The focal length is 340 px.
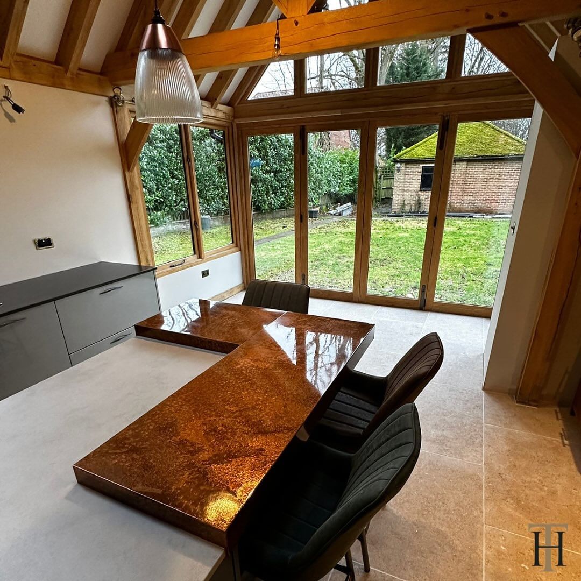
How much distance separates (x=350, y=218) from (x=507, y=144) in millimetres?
1744

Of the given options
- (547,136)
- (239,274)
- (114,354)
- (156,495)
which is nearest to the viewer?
(156,495)

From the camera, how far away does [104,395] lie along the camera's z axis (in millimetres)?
1325

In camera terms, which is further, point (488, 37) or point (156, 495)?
point (488, 37)

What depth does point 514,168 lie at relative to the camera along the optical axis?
3383 mm

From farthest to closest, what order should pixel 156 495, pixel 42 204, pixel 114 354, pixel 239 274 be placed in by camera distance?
pixel 239 274 > pixel 42 204 > pixel 114 354 > pixel 156 495

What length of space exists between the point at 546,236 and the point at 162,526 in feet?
8.60

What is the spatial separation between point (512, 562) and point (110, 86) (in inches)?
166

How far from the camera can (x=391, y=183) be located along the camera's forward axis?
388cm

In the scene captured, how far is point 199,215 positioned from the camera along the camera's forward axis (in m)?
4.20

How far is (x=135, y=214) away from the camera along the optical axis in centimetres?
337

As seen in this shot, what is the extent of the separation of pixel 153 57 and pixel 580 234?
2436 millimetres

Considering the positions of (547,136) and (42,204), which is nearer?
(547,136)

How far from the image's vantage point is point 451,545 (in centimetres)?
153

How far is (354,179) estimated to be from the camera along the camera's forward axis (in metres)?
4.06

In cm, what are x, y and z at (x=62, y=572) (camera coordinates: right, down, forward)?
(-49, 60, 72)

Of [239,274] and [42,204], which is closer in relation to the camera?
[42,204]

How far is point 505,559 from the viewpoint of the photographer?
4.83 ft

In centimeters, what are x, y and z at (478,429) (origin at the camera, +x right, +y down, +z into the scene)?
(125, 93, 223)

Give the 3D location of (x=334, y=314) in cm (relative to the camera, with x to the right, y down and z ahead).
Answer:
(53, 29, 407)

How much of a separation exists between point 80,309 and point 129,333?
21.2 inches

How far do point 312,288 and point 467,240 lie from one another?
2000 mm

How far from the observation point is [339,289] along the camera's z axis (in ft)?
15.0
